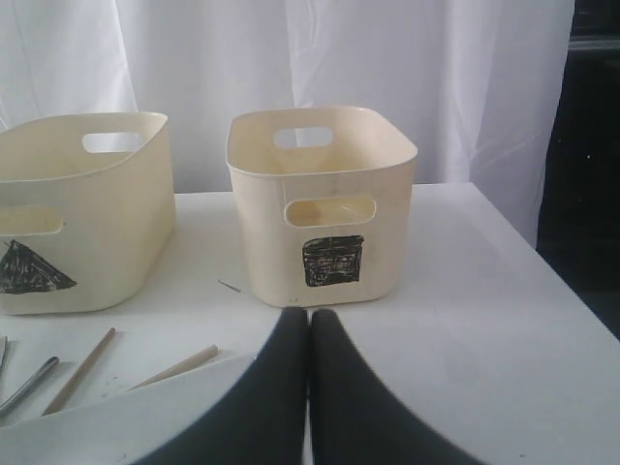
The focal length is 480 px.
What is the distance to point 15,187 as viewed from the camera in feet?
1.271

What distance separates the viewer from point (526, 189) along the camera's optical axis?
81.8 centimetres

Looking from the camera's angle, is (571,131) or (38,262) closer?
(38,262)

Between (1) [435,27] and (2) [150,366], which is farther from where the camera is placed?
(1) [435,27]

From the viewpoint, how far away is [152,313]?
18.25 inches

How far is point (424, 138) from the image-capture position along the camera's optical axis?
78.6 cm

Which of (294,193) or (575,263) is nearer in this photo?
(294,193)

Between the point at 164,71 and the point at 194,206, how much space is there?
21.2cm

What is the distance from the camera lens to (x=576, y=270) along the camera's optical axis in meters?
1.516

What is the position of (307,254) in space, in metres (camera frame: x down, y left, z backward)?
(0.036, 0.001, -0.412)

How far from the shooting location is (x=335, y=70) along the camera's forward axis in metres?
0.725

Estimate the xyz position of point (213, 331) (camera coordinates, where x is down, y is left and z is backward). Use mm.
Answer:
(109, 86, -434)

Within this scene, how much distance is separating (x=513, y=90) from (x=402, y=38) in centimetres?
19.1

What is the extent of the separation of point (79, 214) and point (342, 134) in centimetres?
34.1

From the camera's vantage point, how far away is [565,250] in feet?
4.875

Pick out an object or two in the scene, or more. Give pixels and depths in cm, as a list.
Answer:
- triangle bin (87,223): 42.0 cm
- square bin (325,194): 38.1 cm

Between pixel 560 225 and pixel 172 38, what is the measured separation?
1.235 meters

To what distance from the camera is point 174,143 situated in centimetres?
77.3
